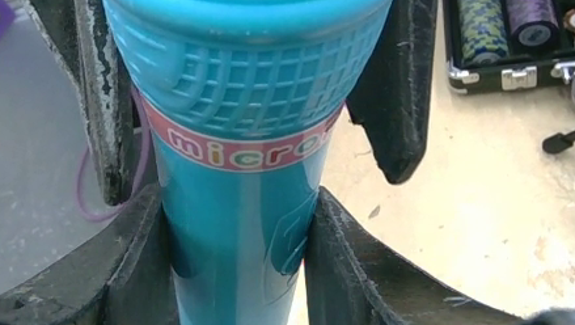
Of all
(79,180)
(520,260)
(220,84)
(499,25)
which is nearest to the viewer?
(220,84)

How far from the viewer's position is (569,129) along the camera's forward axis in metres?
0.50

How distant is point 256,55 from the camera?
75mm

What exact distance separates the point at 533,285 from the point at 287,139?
0.40m

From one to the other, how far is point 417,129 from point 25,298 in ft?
0.25

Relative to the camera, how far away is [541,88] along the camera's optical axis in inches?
20.91

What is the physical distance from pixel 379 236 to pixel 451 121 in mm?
132

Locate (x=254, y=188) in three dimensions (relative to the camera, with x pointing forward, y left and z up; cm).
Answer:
(10.3, 0.6, -0.4)

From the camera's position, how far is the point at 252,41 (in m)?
0.07

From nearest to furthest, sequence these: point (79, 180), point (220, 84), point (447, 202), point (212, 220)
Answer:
point (220, 84), point (212, 220), point (447, 202), point (79, 180)

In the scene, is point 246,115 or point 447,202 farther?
point 447,202

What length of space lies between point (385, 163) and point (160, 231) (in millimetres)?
48

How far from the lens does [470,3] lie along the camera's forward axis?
0.55 meters

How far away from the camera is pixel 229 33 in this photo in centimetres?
7.1

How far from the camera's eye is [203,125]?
88 millimetres

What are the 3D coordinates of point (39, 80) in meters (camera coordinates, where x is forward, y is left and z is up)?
(0.779, 0.353, 0.116)

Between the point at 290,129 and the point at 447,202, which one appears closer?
the point at 290,129

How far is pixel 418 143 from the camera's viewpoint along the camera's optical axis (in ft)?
0.37

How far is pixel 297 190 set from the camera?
109mm

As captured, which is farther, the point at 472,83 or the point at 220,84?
the point at 472,83

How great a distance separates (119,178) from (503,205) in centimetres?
43.8

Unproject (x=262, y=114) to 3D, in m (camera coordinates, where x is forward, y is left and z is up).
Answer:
(0.086, 0.004, 0.007)
